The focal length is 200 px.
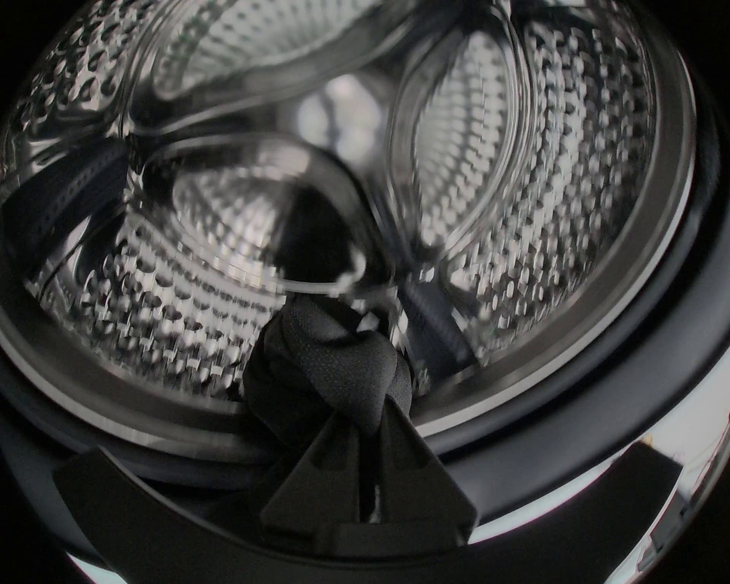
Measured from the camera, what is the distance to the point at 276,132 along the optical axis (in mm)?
147

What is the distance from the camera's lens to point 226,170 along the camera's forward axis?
6.64 inches

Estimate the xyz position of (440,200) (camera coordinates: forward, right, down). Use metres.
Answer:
(0.257, 0.108, -0.131)

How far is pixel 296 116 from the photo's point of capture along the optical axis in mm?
136

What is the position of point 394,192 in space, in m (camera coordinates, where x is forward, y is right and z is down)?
(0.222, 0.036, -0.120)

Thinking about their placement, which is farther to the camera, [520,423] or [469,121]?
[520,423]

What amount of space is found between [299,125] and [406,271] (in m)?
0.254

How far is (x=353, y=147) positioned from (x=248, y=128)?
0.349ft

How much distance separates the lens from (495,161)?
215mm

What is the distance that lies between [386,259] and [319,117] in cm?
20.8

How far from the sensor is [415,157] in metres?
0.195

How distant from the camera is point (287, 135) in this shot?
152 millimetres

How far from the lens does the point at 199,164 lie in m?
0.152

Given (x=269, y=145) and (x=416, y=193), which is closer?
(x=269, y=145)

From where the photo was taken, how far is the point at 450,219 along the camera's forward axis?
27.8cm

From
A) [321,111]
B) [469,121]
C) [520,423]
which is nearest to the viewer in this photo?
[321,111]

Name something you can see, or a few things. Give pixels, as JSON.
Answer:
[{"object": "drum", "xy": [228, 250]}, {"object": "black garment", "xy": [334, 372]}]

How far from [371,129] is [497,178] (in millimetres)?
199
